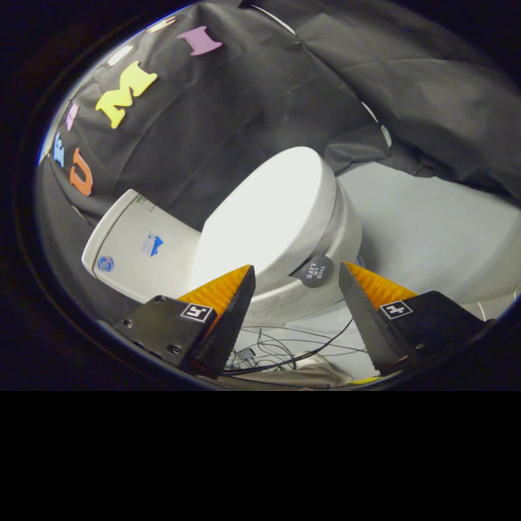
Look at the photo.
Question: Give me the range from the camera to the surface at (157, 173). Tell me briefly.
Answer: Roughly 876 mm from the viewpoint.

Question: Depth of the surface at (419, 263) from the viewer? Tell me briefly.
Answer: About 289 mm from the camera.

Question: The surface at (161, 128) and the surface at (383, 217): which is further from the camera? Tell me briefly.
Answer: Looks like the surface at (161, 128).

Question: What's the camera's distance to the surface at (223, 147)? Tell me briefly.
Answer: Looks like 872 mm.

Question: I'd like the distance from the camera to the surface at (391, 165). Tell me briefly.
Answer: Approximately 613 mm.

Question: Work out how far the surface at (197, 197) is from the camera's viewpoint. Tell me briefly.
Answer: 1010 mm from the camera.

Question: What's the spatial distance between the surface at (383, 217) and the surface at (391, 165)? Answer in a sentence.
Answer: They're about 315 mm apart.

